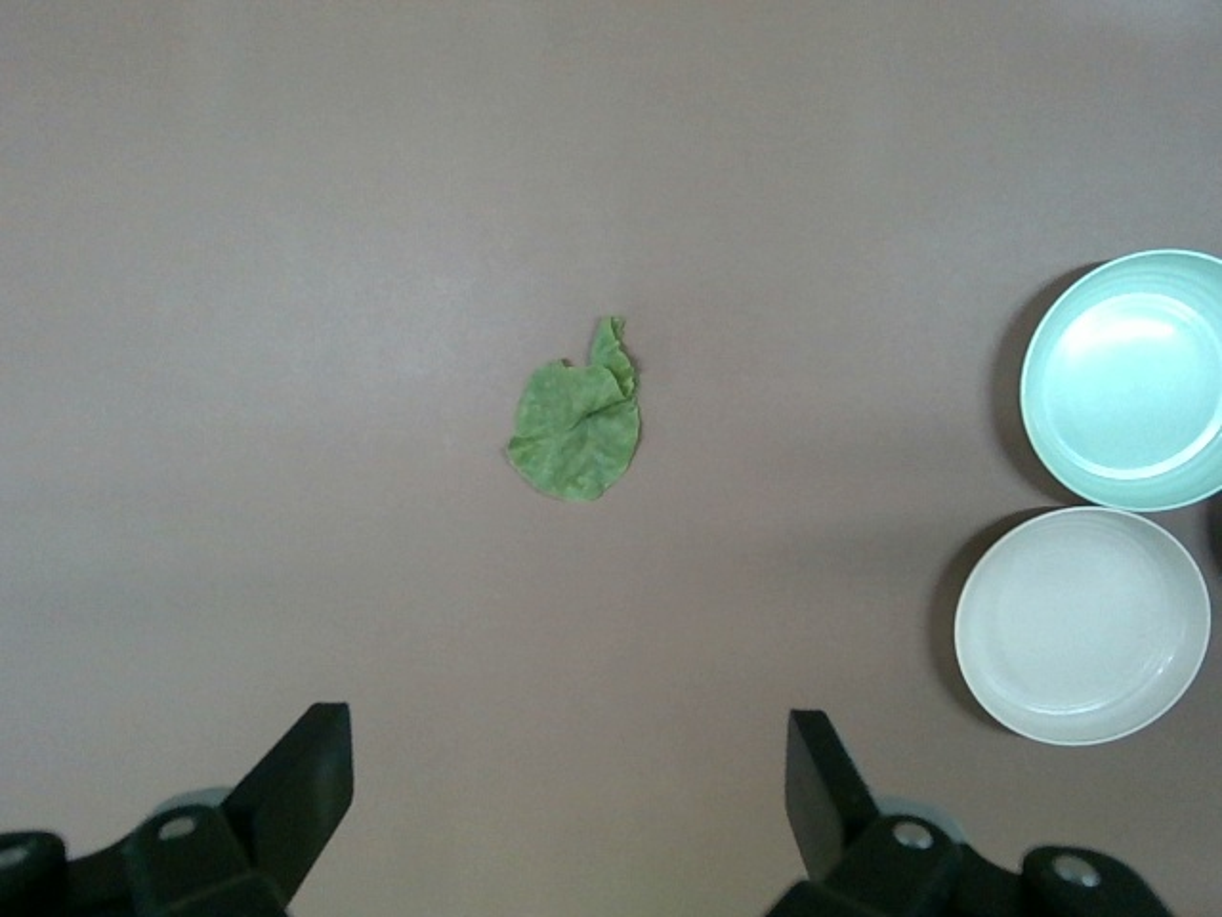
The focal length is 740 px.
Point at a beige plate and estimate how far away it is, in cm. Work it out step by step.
Pixel: (1085, 625)
Opposite edges: (1082, 509), (1082, 746)
Size in the image = 746 - 509 = 237 px
Actual size ≈ 19.7 cm
Distance = focal length · actual size / size in the image = 740 · 19.7 / 237 = 61.5 cm
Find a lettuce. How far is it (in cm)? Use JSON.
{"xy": [577, 428], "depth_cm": 60.5}
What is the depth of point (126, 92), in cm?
59.3
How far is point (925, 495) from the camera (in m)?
0.602
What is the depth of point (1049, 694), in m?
0.609
